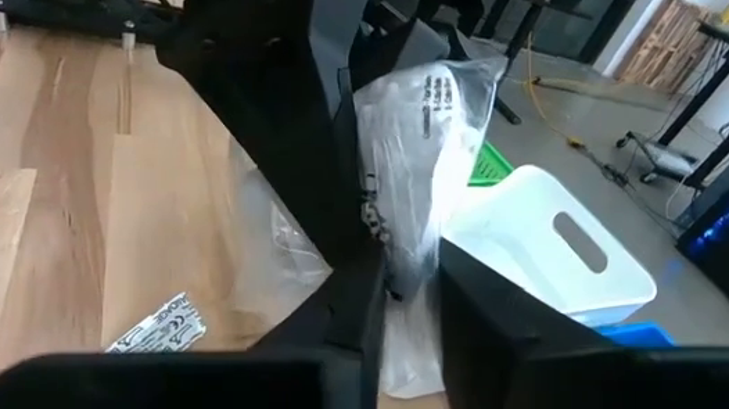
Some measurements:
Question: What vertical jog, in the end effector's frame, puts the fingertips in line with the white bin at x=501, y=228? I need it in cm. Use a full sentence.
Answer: The TCP, moving up or down in gripper coordinates to center on the white bin at x=501, y=228, needs to go 12.9 cm down.

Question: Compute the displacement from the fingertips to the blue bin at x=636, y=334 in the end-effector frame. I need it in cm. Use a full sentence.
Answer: To bring the fingertips to the blue bin at x=636, y=334, the gripper must move 16.4 cm right, 14.4 cm down and 13.9 cm forward.

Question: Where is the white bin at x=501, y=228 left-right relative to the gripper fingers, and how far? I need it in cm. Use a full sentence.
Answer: Centering the tool tip on the white bin at x=501, y=228 calls for a sideways translation of 10.7 cm right.

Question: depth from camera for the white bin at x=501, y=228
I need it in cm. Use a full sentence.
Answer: The white bin at x=501, y=228 is at a depth of 39.8 cm.

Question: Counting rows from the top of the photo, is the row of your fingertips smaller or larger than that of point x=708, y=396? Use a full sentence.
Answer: The row number is smaller for the fingertips.

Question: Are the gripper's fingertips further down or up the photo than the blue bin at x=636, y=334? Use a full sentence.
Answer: The gripper's fingertips are further up in the photo.

